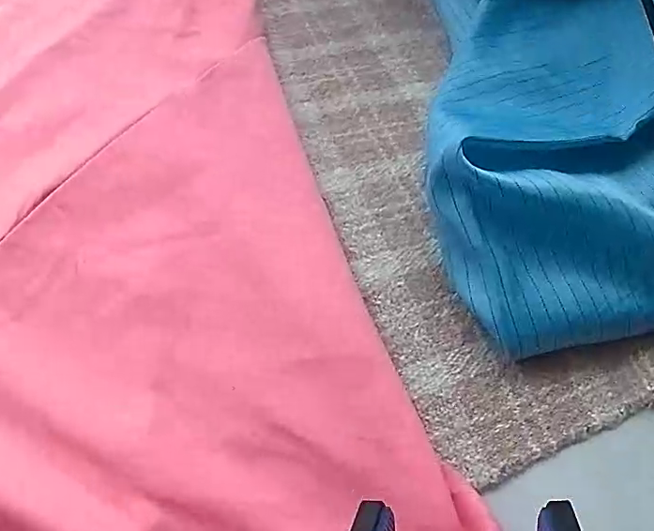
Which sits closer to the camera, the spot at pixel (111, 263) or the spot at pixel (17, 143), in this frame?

spot at pixel (111, 263)

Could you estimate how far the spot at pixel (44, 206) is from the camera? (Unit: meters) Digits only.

0.185

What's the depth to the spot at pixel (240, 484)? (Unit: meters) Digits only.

0.139

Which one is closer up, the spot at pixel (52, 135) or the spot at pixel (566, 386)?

spot at pixel (566, 386)

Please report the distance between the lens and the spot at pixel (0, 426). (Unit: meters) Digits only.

0.145

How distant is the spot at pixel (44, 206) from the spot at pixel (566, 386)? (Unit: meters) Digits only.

0.182

